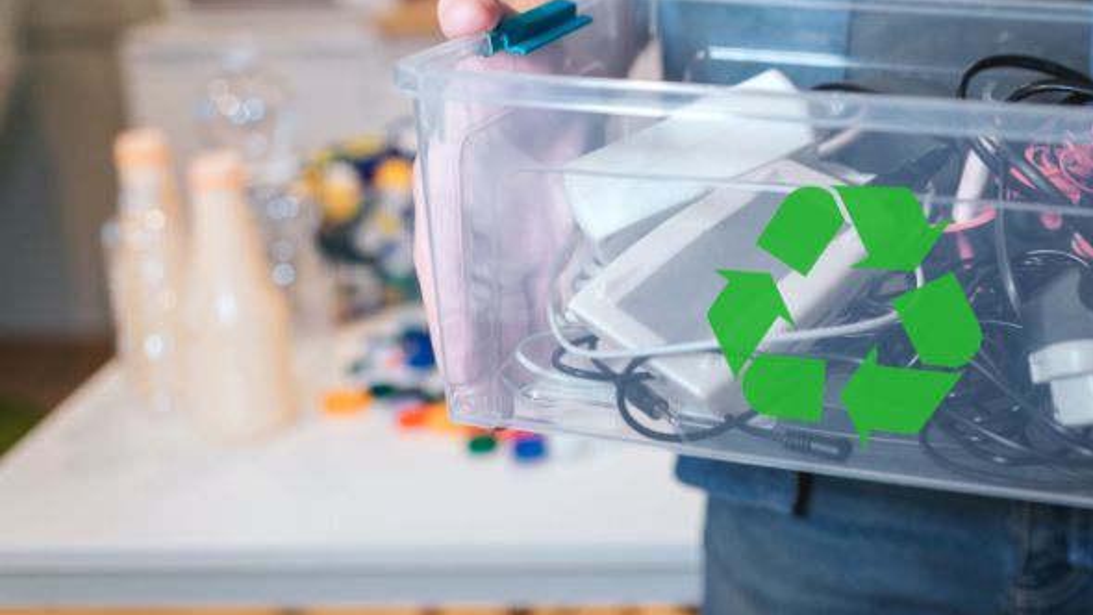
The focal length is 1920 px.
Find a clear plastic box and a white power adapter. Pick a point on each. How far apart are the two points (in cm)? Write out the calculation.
Clear plastic box: pixel (880, 238), depth ≈ 76.8 cm
White power adapter: pixel (693, 282), depth ≈ 79.5 cm
Difference in the image plane ≈ 7.7 cm
Depth difference = 79.5 - 76.8 = 2.7 cm
Total distance = sqrt(difference in the image plane^2 + depth difference^2) = sqrt(7.7^2 + 2.7^2) = 8.2 cm
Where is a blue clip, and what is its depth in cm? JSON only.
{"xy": [538, 26], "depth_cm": 85.4}
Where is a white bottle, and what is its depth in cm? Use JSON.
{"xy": [232, 313], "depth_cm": 129.3}
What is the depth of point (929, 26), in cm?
98.3
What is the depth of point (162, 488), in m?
1.26
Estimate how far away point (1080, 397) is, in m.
0.77
